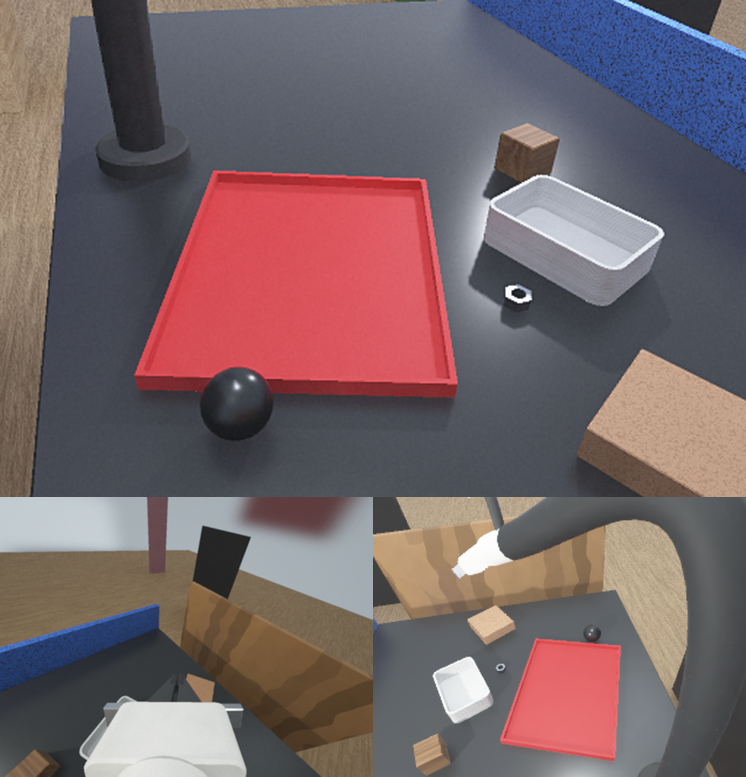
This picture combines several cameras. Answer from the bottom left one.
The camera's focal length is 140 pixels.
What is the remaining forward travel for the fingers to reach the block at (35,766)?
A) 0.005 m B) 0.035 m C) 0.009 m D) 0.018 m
B) 0.035 m
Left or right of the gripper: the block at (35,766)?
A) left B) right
A) left
